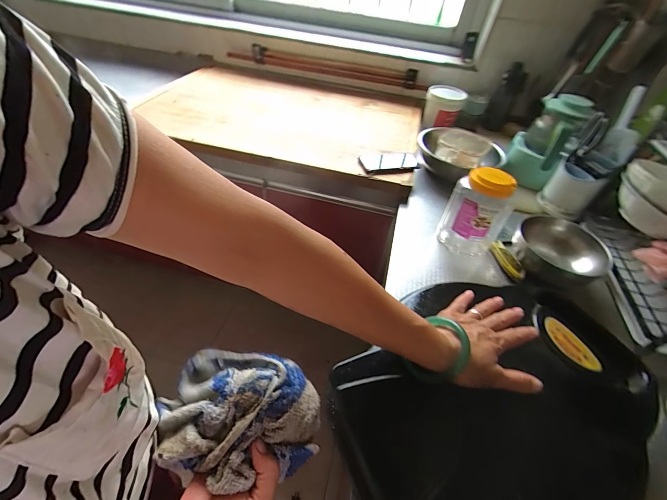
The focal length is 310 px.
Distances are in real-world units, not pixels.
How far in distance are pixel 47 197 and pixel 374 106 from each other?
3.818 ft

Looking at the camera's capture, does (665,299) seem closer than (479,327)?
No

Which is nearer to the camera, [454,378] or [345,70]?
[454,378]

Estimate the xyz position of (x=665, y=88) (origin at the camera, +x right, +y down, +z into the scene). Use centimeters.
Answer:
(78.3, -38.2, 72.3)

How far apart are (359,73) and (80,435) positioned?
1.31 metres

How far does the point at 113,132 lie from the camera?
0.17 meters

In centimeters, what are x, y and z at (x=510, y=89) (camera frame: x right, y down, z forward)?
(62.0, -55.9, 107.0)

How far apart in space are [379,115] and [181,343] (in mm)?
1203

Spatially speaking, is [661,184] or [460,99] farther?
[460,99]

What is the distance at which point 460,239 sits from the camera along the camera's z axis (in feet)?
2.26

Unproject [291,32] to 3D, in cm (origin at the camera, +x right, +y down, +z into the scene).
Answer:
(-15.8, -82.7, 116.3)

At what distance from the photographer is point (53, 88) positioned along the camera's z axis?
144 millimetres

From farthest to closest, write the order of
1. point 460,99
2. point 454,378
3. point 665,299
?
1. point 460,99
2. point 665,299
3. point 454,378

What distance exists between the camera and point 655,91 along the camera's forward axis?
749 mm

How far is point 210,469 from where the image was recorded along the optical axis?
296 millimetres

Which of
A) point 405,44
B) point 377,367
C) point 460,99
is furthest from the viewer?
point 405,44

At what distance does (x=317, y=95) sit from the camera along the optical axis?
114.9cm

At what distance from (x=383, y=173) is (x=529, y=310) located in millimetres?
484

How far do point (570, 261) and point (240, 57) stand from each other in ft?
4.39

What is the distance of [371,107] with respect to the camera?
3.761 ft

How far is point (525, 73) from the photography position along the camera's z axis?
39.83 inches

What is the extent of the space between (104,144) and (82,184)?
0.078 ft

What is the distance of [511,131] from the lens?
1072mm
